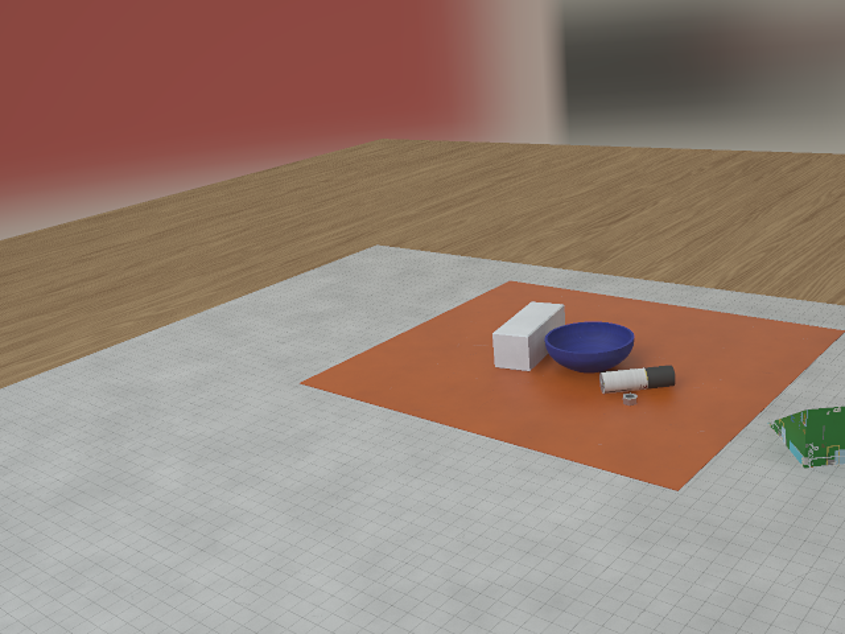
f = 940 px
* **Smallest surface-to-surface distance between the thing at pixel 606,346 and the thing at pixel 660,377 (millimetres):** 20
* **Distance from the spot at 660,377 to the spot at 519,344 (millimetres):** 151
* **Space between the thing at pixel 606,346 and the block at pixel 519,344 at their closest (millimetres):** 7
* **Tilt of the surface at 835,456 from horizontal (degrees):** 90
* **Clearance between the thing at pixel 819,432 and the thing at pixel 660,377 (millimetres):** 104
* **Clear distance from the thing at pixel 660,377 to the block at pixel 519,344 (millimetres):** 85
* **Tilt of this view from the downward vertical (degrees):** 71
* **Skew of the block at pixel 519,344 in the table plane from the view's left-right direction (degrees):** 61
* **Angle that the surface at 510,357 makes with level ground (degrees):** 90
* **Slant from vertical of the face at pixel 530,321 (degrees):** 89
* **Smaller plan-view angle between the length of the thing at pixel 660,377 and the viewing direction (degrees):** 88
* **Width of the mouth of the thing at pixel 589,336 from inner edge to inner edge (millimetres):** 87
